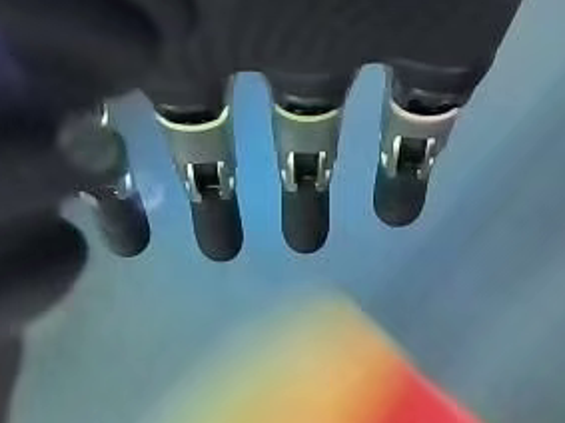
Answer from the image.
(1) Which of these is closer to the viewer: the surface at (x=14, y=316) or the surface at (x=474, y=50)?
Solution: The nearer one is the surface at (x=14, y=316).
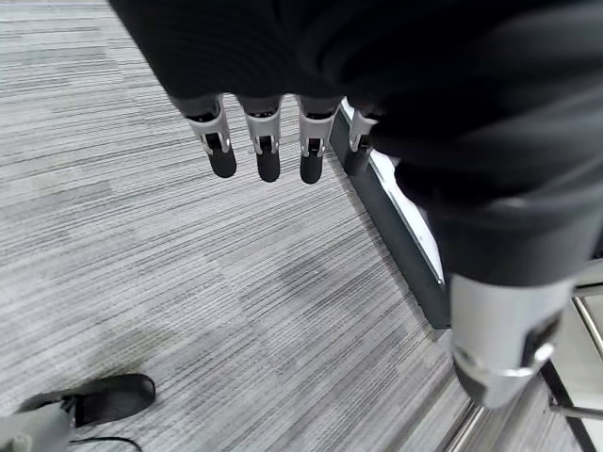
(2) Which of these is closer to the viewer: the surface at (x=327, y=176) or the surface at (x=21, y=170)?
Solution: The nearer one is the surface at (x=21, y=170).
